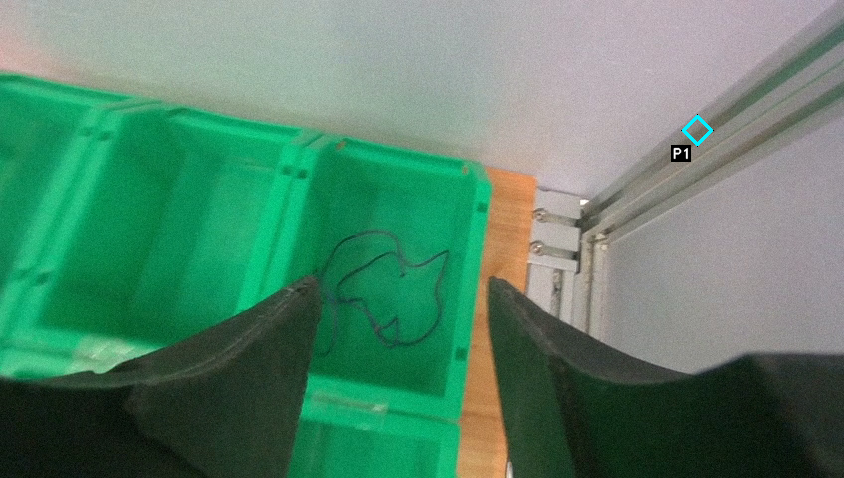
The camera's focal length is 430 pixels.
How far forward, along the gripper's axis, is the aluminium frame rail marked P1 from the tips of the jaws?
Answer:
Around 13.1 centimetres forward.
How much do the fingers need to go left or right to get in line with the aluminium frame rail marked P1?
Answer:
My estimate is 17.3 centimetres to the right.
